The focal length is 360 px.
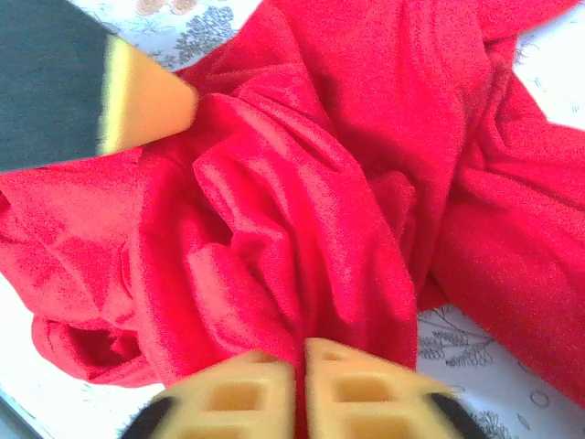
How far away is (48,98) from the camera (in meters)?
0.098

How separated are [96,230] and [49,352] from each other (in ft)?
0.257

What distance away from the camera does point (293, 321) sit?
92mm

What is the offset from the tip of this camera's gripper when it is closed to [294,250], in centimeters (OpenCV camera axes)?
(-0.1, -2.7, 1.2)

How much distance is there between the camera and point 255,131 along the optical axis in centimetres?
12.4

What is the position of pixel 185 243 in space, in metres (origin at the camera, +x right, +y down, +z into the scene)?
(-0.035, 0.008, 0.113)

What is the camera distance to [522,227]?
0.148 m

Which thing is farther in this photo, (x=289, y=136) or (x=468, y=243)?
(x=468, y=243)

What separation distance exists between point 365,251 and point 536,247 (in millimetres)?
87

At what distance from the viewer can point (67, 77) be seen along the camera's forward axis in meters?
0.097

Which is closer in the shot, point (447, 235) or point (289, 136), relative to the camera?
point (289, 136)

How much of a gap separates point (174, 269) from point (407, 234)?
0.094 metres

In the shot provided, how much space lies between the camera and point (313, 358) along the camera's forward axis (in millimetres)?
78

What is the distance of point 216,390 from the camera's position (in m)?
0.068

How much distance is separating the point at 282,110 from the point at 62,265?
0.158 metres

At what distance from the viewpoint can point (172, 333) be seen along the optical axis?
0.094 meters

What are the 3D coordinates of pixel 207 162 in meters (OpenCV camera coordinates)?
(-0.029, -0.019, 0.119)

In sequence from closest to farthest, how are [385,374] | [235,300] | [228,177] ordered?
[385,374], [235,300], [228,177]

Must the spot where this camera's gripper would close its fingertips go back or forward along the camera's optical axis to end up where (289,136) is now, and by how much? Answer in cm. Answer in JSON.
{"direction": "forward", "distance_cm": 2.6}

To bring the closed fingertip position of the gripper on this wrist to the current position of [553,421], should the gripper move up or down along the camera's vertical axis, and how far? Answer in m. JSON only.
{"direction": "down", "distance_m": 0.044}

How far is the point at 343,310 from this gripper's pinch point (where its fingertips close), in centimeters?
1.7

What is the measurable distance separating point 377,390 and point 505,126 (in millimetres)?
145

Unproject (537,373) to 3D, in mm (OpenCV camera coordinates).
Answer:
(93, 60, 136)

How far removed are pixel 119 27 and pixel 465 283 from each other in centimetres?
35.4

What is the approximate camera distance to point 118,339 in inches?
7.36

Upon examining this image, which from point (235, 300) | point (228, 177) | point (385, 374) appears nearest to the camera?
point (385, 374)

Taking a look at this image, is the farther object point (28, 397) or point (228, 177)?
point (28, 397)
